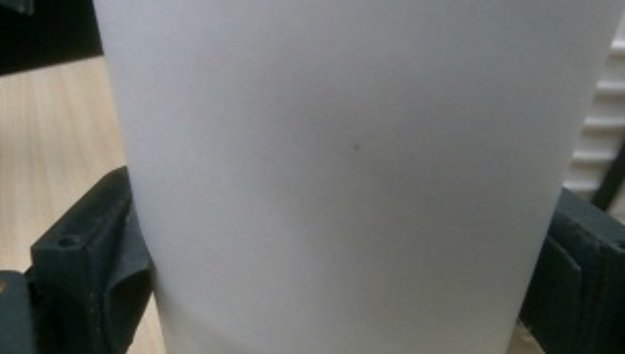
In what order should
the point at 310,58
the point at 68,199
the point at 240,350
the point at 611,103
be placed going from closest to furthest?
the point at 310,58 → the point at 240,350 → the point at 611,103 → the point at 68,199

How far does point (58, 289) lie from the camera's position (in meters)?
0.06

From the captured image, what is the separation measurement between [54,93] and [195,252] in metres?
0.41

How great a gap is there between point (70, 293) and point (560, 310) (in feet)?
0.25

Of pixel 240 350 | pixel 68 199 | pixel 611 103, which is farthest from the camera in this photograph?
pixel 68 199

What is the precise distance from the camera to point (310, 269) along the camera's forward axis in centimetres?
5.3

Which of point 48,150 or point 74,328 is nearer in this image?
point 74,328

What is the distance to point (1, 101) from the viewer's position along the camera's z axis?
1.230ft

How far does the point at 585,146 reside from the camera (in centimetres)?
14.9

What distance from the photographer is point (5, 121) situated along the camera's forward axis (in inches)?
13.40

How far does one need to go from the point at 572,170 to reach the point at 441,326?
0.385 feet

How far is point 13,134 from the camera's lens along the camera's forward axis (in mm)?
323

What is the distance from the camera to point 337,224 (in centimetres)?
5.0

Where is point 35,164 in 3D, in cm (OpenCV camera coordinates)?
(-18.9, -0.8, 28.9)

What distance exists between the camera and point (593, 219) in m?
0.08

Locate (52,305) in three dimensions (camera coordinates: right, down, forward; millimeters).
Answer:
(-36, 18, 59)

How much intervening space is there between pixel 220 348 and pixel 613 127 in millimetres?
137

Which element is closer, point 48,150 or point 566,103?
point 566,103

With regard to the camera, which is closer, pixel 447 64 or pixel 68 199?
pixel 447 64

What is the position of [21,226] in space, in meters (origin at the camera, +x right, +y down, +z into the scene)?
(-0.162, 0.028, 0.236)

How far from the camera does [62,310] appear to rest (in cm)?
6.0
